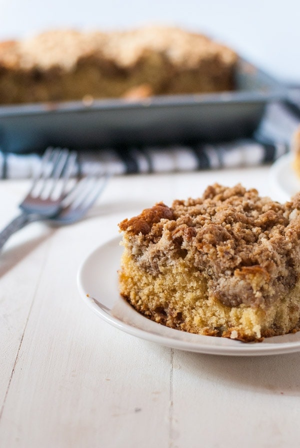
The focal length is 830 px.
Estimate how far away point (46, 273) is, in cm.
52.6
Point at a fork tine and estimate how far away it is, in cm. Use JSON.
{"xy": [63, 170], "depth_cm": 64.3}
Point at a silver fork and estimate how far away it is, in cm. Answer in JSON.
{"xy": [80, 199], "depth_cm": 61.9}
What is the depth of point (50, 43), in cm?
80.3
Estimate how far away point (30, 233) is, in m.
0.58
